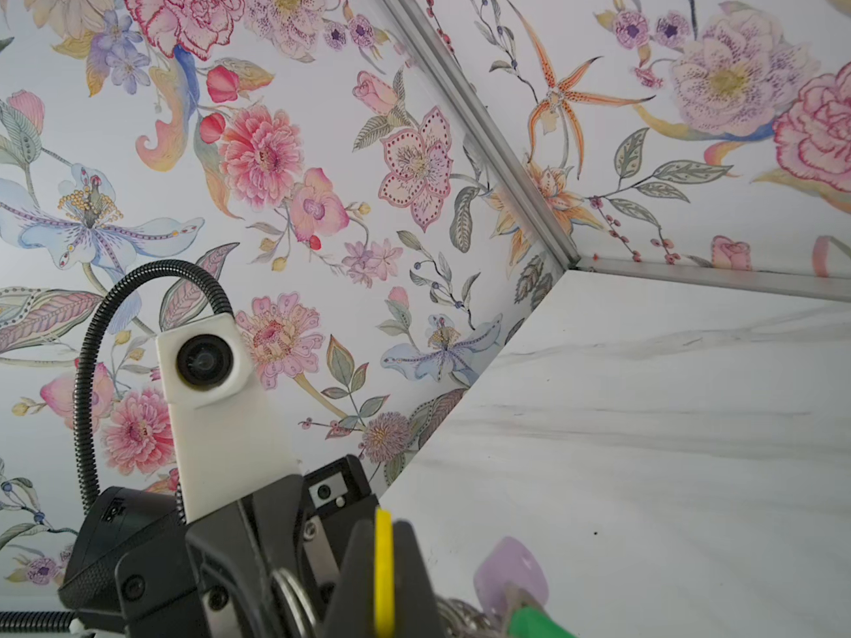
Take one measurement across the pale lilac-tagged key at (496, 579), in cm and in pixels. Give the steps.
Actual size ≈ 7.6 cm
Opposite edges: (474, 587), (539, 565)
Apparent size = √((539 - 474)² + (587 - 565)²) = 69 px
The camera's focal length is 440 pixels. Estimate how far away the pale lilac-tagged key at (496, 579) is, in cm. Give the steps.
Distance from the camera = focal length · actual size / apparent size = 440 · 7.6 / 69 = 48.5 cm
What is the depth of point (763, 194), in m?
0.47
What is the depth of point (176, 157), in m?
0.60
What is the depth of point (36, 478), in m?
0.59
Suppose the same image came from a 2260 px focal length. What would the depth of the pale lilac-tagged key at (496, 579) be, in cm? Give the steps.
Distance from the camera = focal length · actual size / apparent size = 2260 · 7.6 / 69 = 248.9 cm
